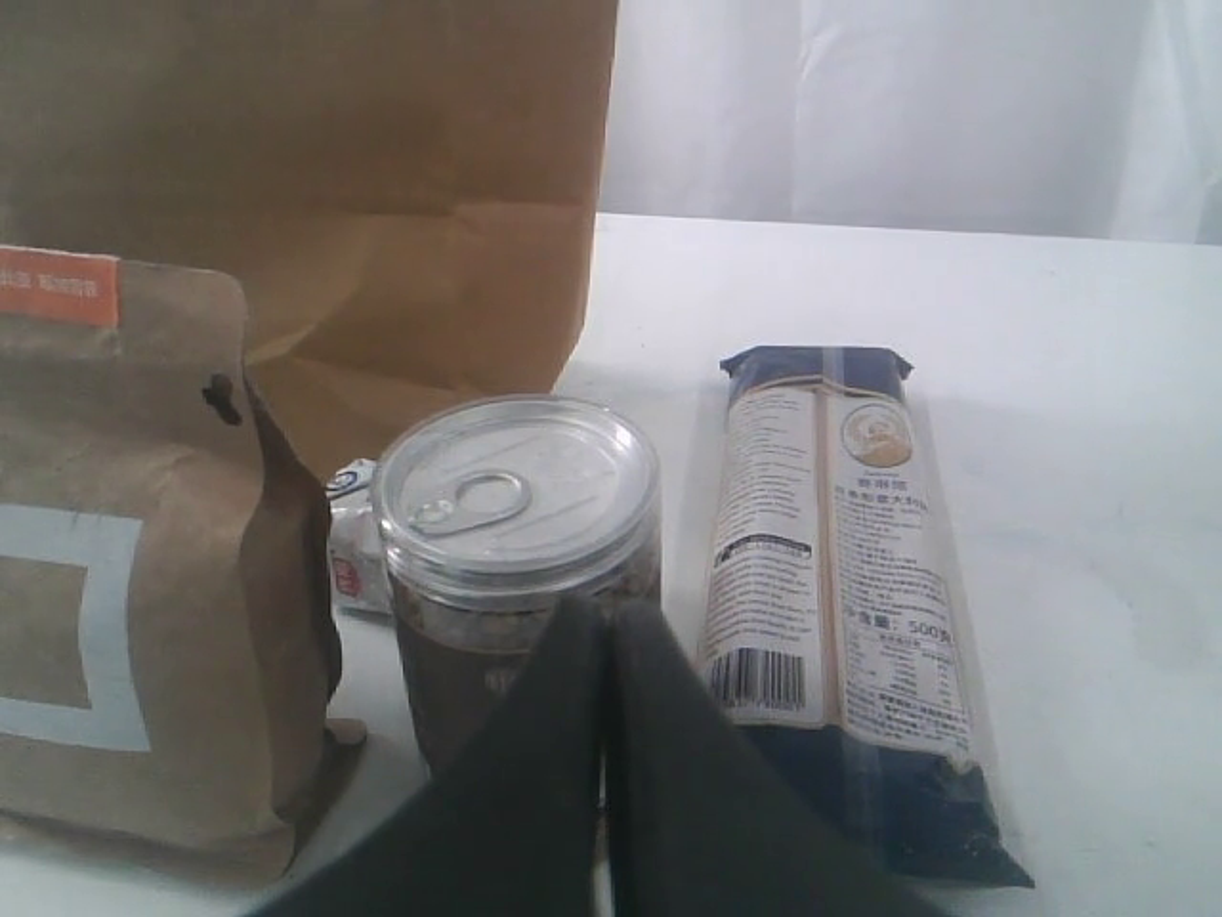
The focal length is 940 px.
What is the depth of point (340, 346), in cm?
39.2
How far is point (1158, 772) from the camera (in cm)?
31.1
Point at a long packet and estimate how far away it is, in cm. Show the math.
Position in the image: (829, 648)
Opposite edges: (702, 662), (951, 603)
Size in the image = sqrt((951 - 702)^2 + (662 - 603)^2) = 256 px
Real size ≈ 9.5 cm
Distance from the camera = focal length * real size / size in the image = 940 * 9.5 / 256 = 34.9 cm
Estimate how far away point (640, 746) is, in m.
0.083
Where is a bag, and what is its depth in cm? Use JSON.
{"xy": [172, 644], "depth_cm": 24.9}
